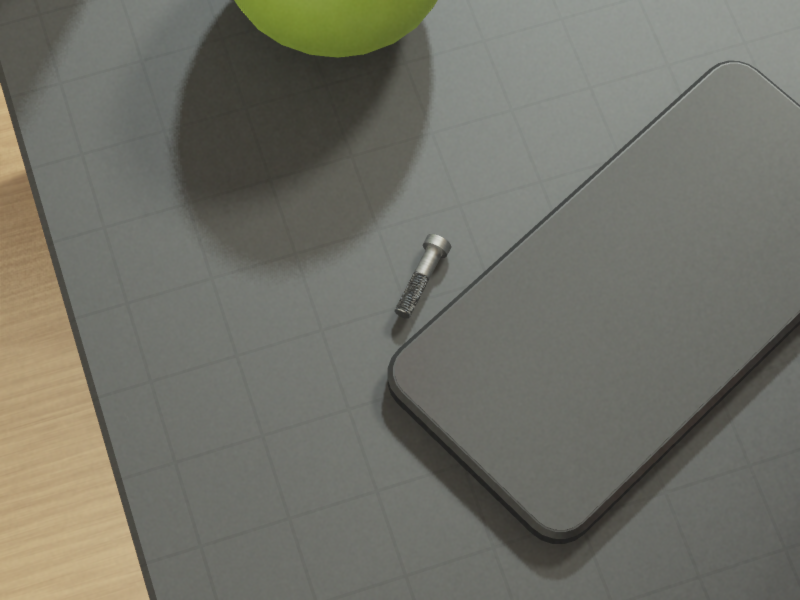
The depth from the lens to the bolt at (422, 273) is 56.0 cm.
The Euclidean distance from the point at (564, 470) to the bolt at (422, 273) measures 7.1 cm.
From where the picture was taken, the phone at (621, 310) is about 55.4 cm away.
